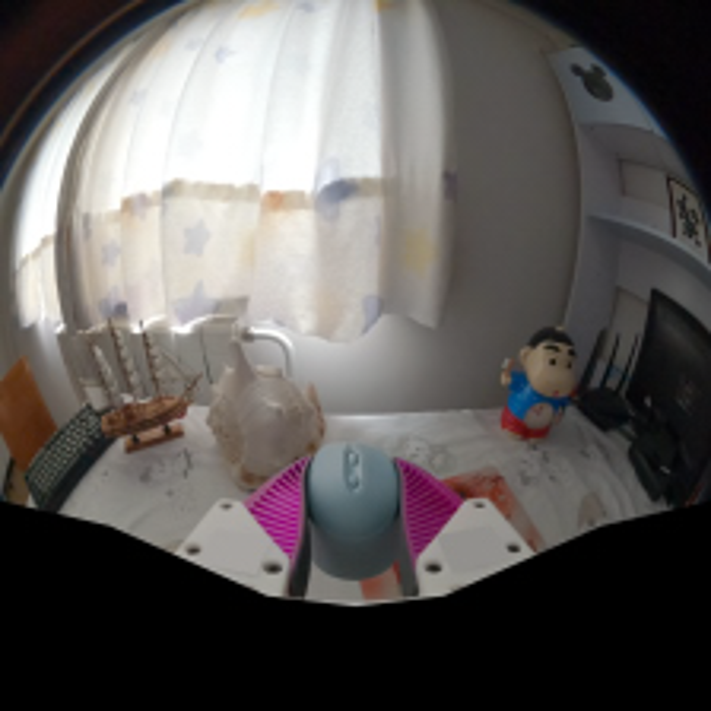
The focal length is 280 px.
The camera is 33.5 centimetres above the work surface.
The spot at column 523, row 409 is 6.5 centimetres above the work surface.
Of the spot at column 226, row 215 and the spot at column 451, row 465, the spot at column 226, row 215 is higher.
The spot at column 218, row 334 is 8.9 centimetres above the work surface.
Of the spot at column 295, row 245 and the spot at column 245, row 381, the spot at column 295, row 245 is higher.
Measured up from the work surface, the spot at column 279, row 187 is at 40.8 centimetres.
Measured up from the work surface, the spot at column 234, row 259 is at 24.9 centimetres.
